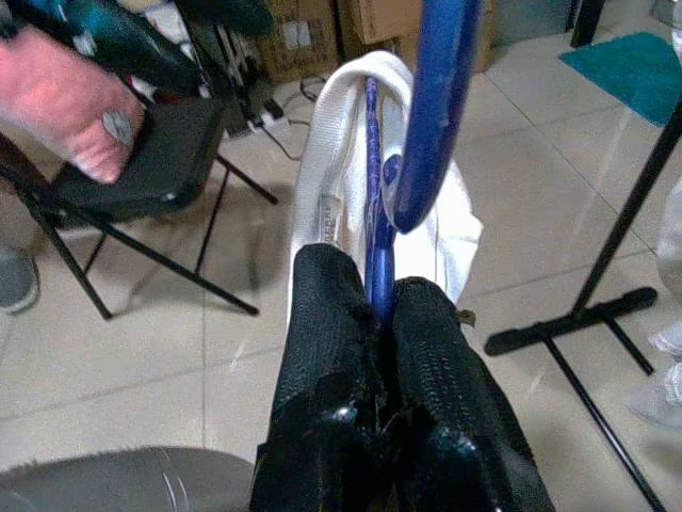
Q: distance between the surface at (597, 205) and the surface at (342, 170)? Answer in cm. That's roughly 113.5 centimeters.
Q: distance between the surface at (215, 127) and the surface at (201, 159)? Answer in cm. That's roughly 10.7 centimeters.
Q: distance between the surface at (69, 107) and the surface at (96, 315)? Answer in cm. That's roughly 63.2 centimeters.
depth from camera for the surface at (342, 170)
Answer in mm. About 162 millimeters.
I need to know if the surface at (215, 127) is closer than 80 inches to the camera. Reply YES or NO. YES
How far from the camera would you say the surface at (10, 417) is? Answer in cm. It's roughly 103.4 centimeters from the lens.
